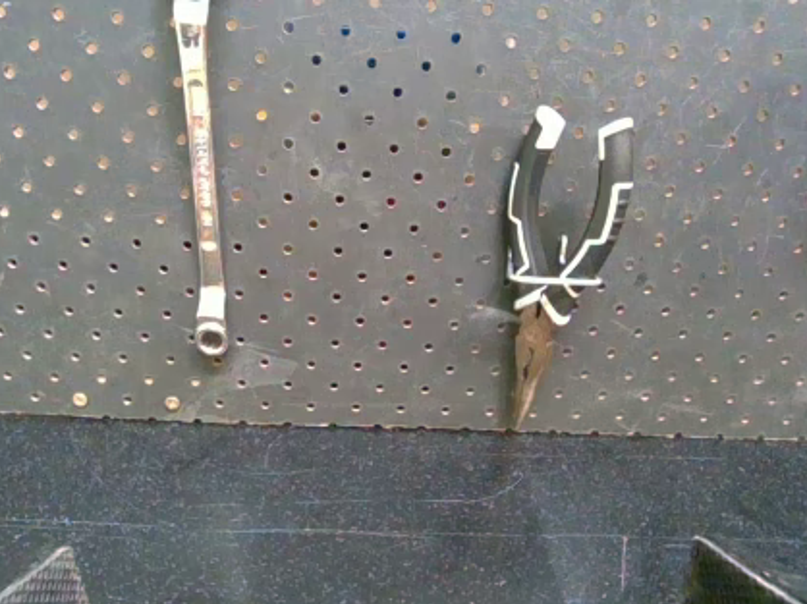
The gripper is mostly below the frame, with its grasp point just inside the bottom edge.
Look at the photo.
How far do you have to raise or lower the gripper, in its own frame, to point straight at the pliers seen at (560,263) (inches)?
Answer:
1.3 down
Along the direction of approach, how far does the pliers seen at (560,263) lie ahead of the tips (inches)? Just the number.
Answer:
9.8
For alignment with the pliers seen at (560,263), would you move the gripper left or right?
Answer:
right
